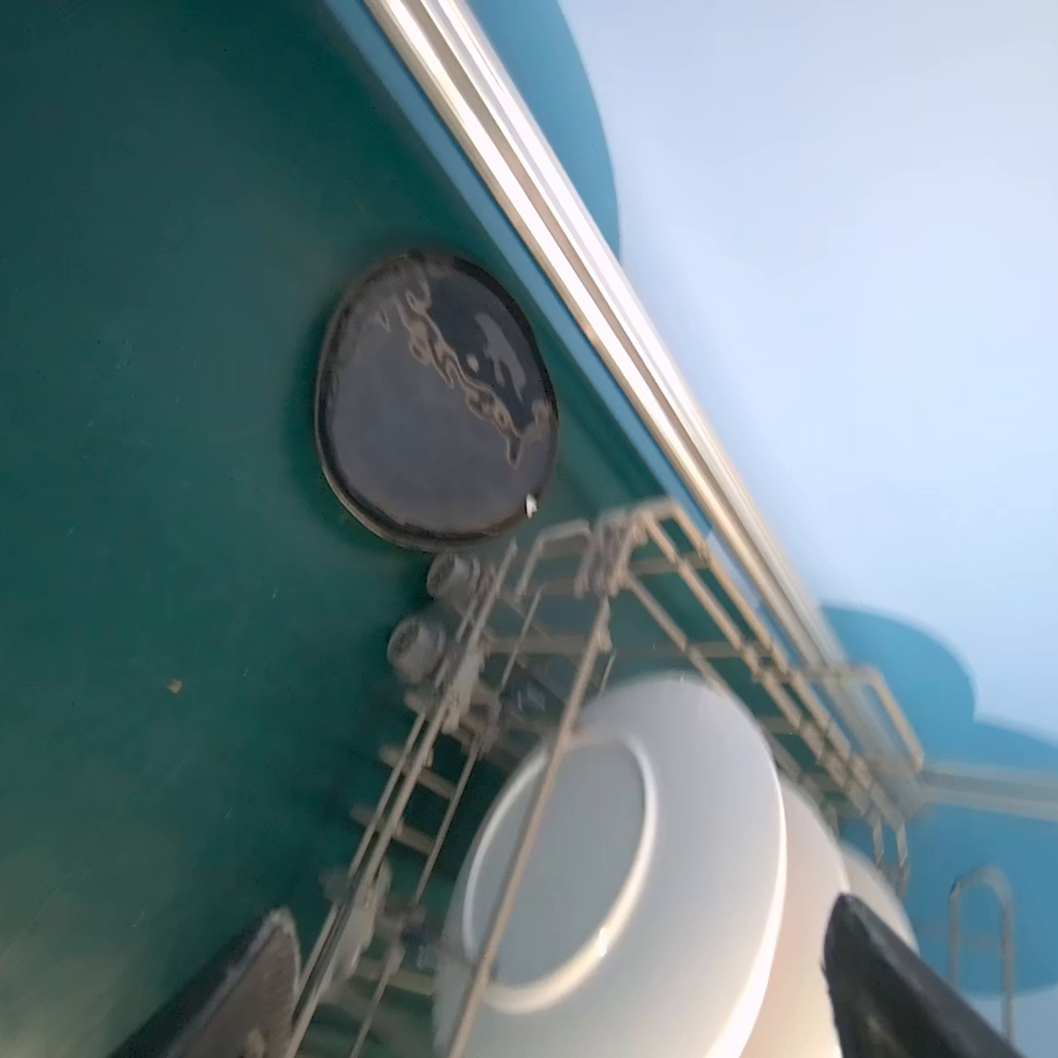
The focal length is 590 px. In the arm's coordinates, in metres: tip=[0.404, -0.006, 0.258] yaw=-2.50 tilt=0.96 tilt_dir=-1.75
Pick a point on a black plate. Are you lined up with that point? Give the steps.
Black plate: pixel (435, 394)
Going straight down, the gripper lands at: (149, 771)
Gap right in the picture ≈ 0.128 m
Gap up in the picture ≈ 0.194 m
Picture right, in the arm's axes = (cos(yaw), sin(yaw)) = (cos(-2.50), sin(-2.50)) = (-0.801, -0.598)
Picture up, in the arm's axes = (-sin(yaw), cos(yaw)) = (0.598, -0.801)
Move = gap right × picture right + gap up × picture up = 0.128 × (-0.801, -0.598) + 0.194 × (0.598, -0.801) = (0.013, -0.232) m
Target = tip + move = (0.404, -0.006) + (0.013, -0.232) = (0.417, -0.238) m
Length of the move = √(0.013² + (-0.232)²) = 0.232 m
Lined up (within 0.02 m)? 0.232 ≥ 0.02, so no
